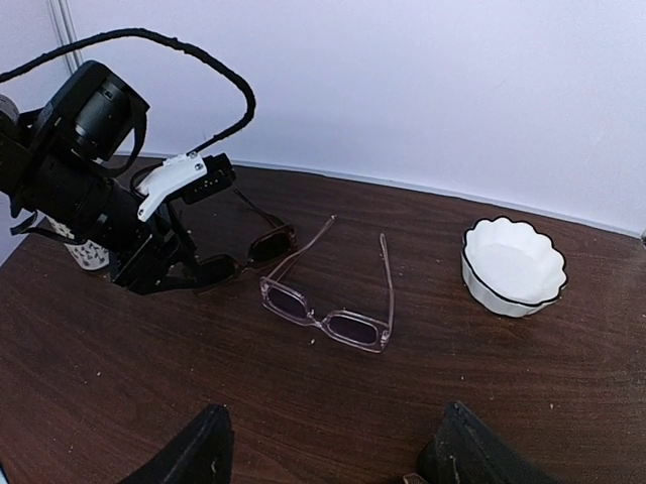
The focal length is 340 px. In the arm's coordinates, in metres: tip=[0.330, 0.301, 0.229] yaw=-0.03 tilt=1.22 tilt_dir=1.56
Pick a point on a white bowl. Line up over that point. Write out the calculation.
White bowl: pixel (515, 274)
Going straight down, the gripper lands: below the image
Error right in the image ≈ 0.224 m
Error up in the image ≈ 0.222 m
Image right, in the arm's axes = (cos(yaw), sin(yaw)) = (cos(-0.03), sin(-0.03)) = (1.000, -0.030)
Image up, in the arm's axes = (-sin(yaw), cos(yaw)) = (0.030, 1.000)
Move = error right · image right + error up · image up = 0.224 · (1.000, -0.030) + 0.222 · (0.030, 1.000) = (0.231, 0.215) m
Target = tip + move = (0.330, 0.301) + (0.231, 0.215) = (0.561, 0.516) m
Distance to move = √(0.231² + 0.215²) = 0.316 m
Already lined up (within 0.02 m)? 0.316 ≥ 0.02, so no
